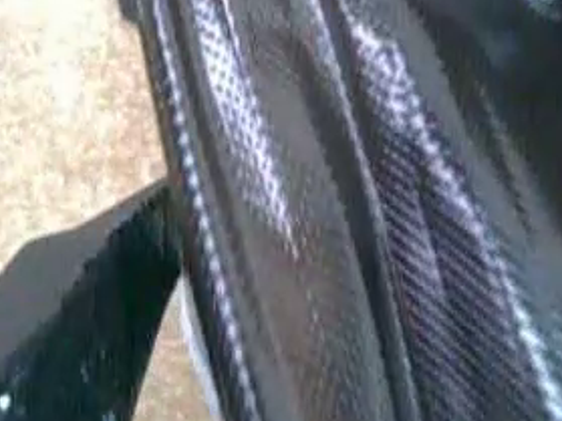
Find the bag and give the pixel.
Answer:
(424, 313)

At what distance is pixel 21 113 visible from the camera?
14.87 inches

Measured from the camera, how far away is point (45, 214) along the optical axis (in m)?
0.36

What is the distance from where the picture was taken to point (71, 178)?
0.37 metres

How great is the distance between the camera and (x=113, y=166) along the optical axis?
14.84 inches

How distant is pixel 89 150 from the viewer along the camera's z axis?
0.38 metres
